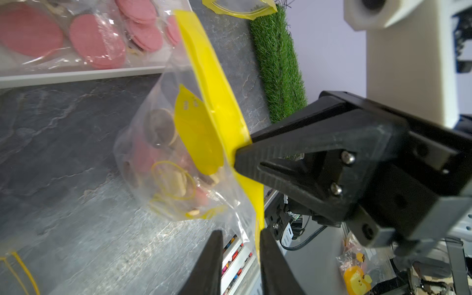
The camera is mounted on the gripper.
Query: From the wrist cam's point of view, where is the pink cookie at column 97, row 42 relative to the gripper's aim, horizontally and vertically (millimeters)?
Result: left 141 / up 100
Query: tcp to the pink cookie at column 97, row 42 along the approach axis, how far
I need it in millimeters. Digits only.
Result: 130
